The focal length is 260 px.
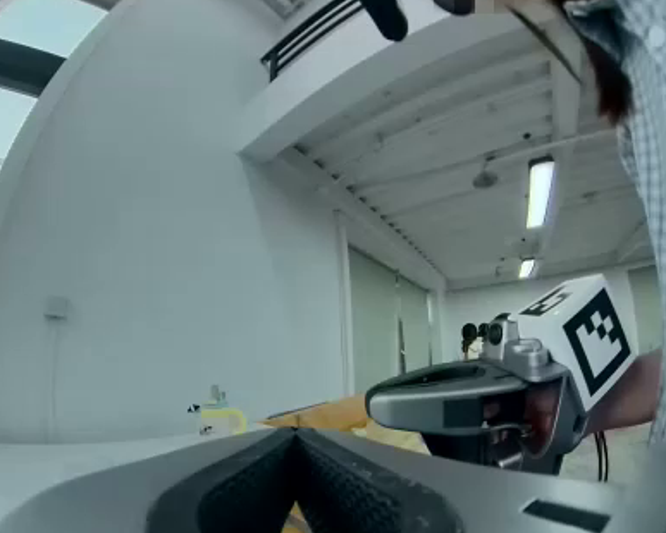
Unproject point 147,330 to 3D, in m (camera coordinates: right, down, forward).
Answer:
(-0.775, 0.256, 0.895)

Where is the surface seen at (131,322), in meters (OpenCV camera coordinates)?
(-0.818, 0.210, 0.852)

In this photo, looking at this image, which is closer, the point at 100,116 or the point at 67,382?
the point at 67,382

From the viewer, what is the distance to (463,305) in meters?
4.596

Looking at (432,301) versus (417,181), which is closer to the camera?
(417,181)

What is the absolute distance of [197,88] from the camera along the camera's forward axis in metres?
1.378

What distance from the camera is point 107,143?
0.895 meters

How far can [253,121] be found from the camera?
1566mm

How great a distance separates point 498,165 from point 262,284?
2112 mm

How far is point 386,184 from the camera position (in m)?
2.338

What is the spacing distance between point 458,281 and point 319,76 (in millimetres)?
4383

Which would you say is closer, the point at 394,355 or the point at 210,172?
the point at 210,172

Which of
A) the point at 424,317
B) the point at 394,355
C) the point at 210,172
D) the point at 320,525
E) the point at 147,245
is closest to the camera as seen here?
the point at 320,525

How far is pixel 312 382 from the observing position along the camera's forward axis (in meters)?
1.658

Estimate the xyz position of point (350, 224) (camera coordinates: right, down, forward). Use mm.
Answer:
(166, -402, 2510)

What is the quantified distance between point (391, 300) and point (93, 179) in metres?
3.256

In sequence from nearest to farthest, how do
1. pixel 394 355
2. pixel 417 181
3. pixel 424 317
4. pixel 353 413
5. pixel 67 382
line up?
pixel 67 382
pixel 353 413
pixel 417 181
pixel 394 355
pixel 424 317

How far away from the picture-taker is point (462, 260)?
405.7 centimetres

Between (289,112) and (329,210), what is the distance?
3.224ft

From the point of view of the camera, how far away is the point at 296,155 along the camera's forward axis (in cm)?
186.4

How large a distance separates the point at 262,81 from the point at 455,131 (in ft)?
5.012

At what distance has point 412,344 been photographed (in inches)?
150.83

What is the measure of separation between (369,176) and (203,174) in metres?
1.380
